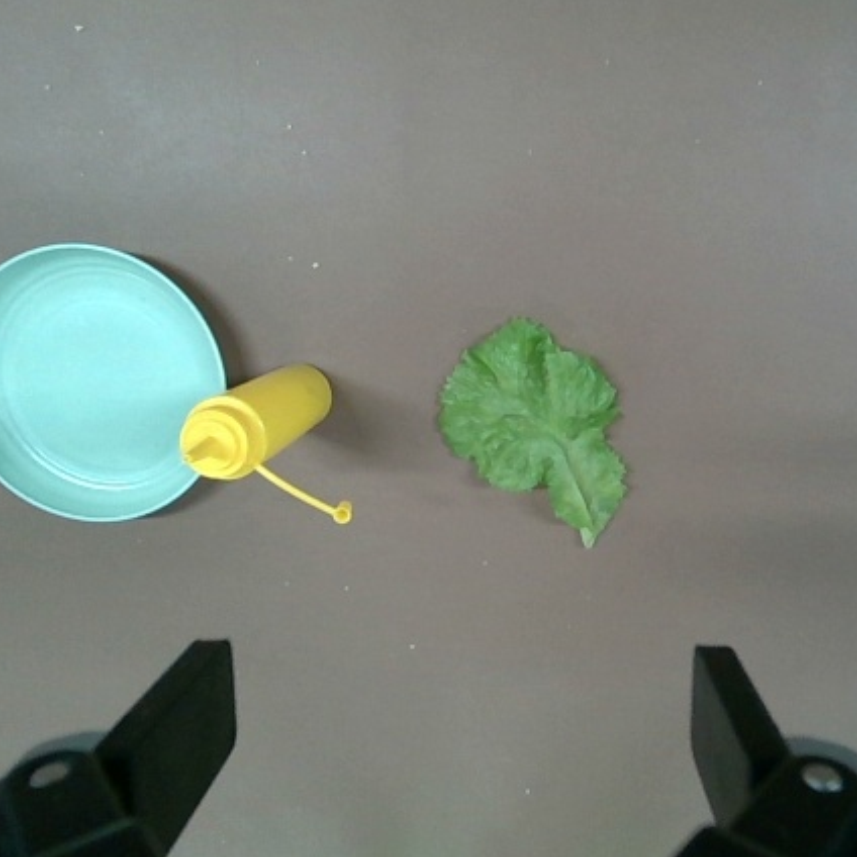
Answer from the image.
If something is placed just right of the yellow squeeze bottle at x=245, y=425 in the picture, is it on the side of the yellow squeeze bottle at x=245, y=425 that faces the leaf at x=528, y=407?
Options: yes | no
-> yes
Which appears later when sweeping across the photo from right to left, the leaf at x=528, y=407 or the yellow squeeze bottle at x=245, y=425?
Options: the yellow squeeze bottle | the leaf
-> the yellow squeeze bottle
